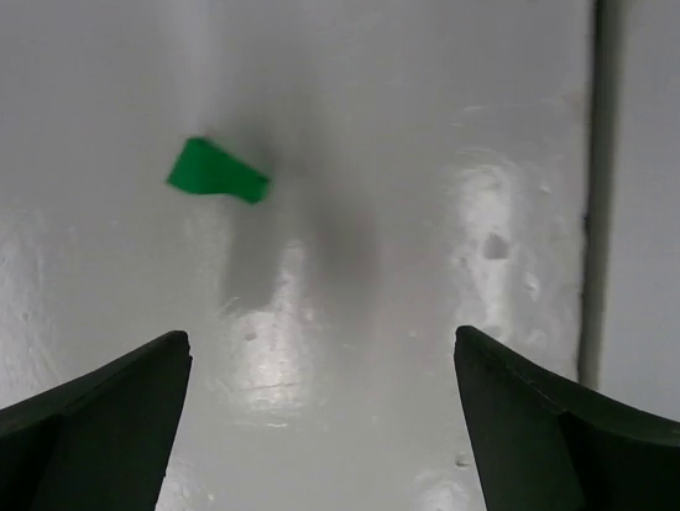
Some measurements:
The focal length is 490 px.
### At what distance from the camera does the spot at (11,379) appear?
I'd estimate 202 millimeters.

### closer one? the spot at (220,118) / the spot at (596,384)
The spot at (220,118), I think.

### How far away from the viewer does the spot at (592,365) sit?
It's roughly 219 millimeters from the lens.

